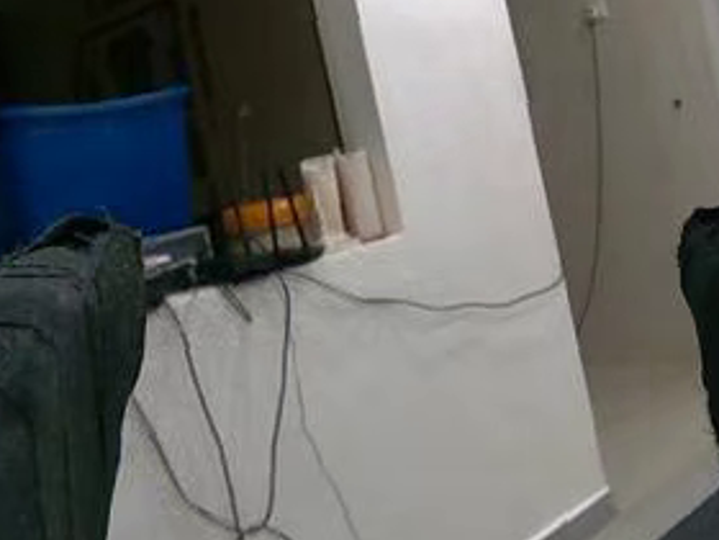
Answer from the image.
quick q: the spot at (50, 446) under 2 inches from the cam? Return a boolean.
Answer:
false
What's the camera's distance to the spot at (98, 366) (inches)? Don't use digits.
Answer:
four inches
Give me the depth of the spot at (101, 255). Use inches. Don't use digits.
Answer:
four inches
